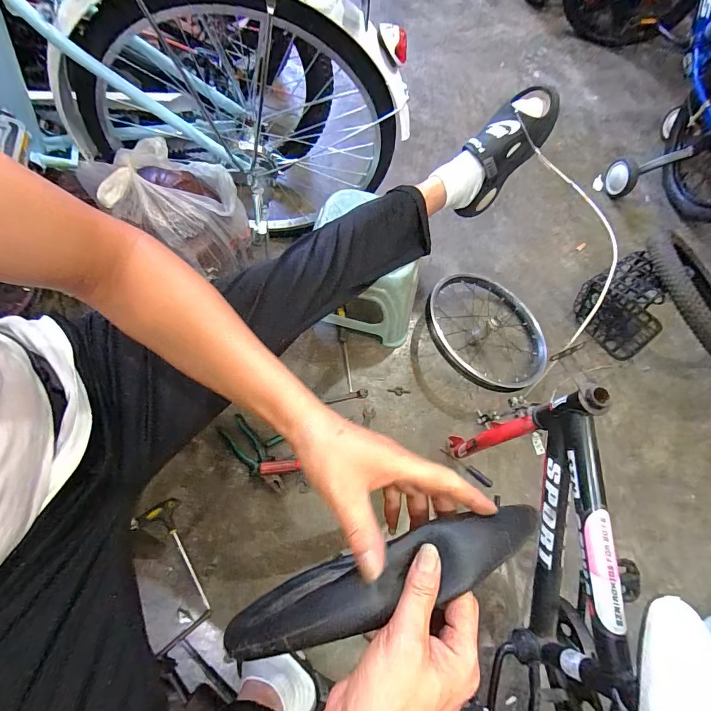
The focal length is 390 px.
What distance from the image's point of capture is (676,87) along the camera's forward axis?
134.6 centimetres

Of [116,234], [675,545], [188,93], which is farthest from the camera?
[675,545]

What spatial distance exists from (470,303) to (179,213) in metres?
0.70

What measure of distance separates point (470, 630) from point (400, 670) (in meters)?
0.06

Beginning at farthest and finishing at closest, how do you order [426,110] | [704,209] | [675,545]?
[426,110]
[704,209]
[675,545]

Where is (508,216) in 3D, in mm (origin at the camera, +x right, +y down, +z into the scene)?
(469, -427, 1193)

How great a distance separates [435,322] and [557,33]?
1467 mm

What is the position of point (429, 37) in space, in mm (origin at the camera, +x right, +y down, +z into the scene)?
(294, -1258, 1542)

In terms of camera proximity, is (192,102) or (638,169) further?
(638,169)

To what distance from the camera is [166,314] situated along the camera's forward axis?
1.119 ft

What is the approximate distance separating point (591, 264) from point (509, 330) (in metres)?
0.36

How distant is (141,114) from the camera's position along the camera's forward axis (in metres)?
0.70

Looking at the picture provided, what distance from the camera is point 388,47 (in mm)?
590

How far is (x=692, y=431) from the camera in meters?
0.93

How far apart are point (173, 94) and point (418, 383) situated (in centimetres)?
74.8

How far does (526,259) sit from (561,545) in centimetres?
80.2

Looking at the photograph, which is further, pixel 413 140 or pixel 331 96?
pixel 413 140

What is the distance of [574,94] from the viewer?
137.1 cm

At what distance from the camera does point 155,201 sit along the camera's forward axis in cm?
62.8

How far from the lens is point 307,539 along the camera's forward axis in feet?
2.52

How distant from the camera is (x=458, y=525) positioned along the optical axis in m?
0.31

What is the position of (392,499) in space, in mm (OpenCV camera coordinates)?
(35, 137, 372)
